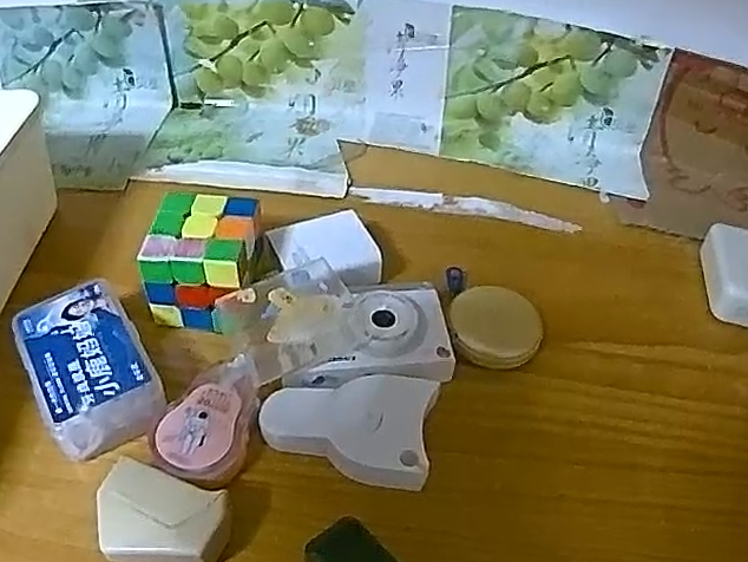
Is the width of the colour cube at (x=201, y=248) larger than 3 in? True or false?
false
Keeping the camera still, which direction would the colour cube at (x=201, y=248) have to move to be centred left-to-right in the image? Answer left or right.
right
